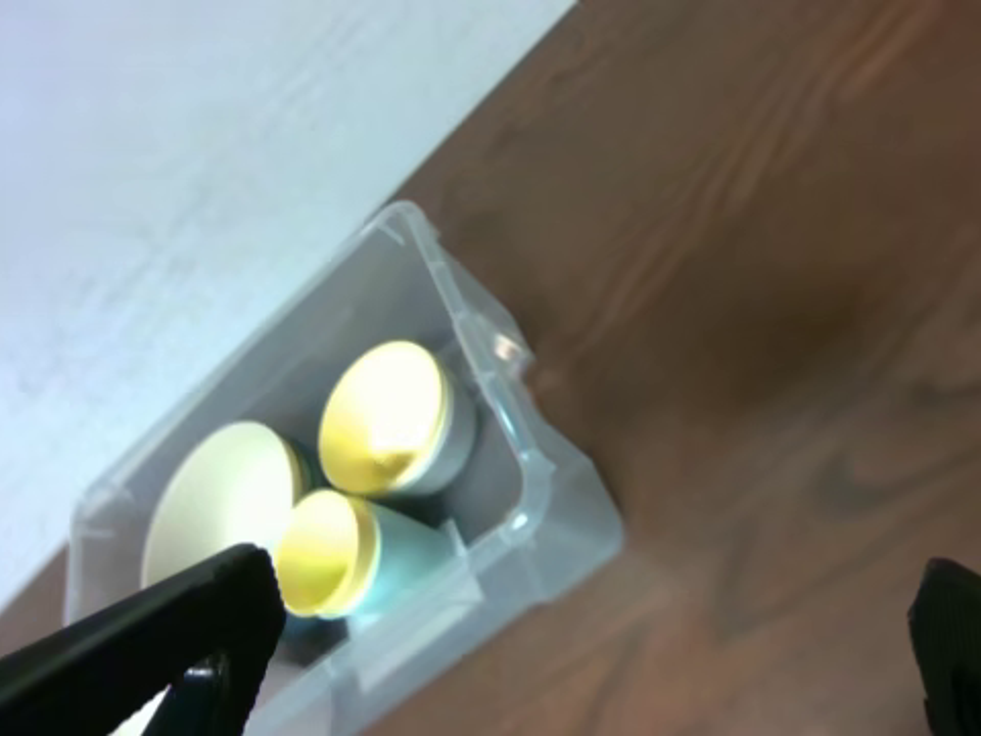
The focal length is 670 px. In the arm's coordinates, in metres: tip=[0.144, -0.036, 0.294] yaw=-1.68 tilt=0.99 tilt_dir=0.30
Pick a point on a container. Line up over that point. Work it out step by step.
Container: at (526, 518)
Where the gripper would land: (900, 659)
Gap right in the picture: about -0.136 m
Gap up in the picture: about 0.060 m
Picture right, in the arm's axes = (cos(yaw), sin(yaw)) = (cos(-1.68), sin(-1.68)) = (-0.109, -0.994)
Picture up, in the arm's axes = (-sin(yaw), cos(yaw)) = (0.994, -0.109)
Move = gap right * picture right + gap up * picture up = -0.136 * (-0.109, -0.994) + 0.060 * (0.994, -0.109) = (0.074, 0.129) m
Goal = tip + move = (0.144, -0.036) + (0.074, 0.129) = (0.218, 0.093) m
Length of the move = sqrt(0.074^2 + 0.129^2) = 0.149 m
Lined up before moving (within 0.02 m)? 0.149 >= 0.02, so no
